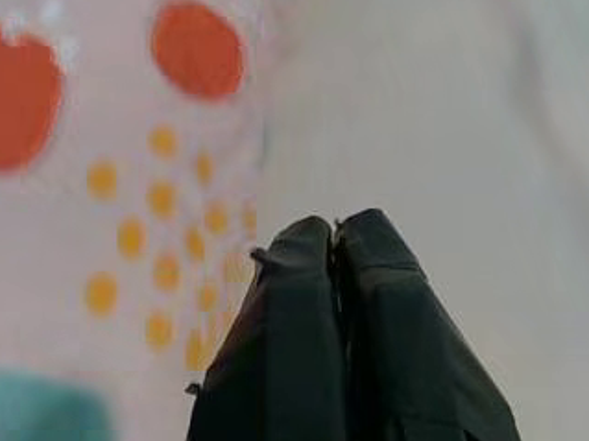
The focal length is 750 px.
- From the camera's point of view, how much farther is the point at (547, 190) than the point at (172, 76) (cm)?
- About 15.5 centimeters.
- How much distance separates the camera from the point at (346, 130) (cm)?
- About 49.0 centimeters.
- Which is farther from the spot the photo was taken from, the point at (320, 13) or the point at (392, 381)?
- The point at (320, 13).
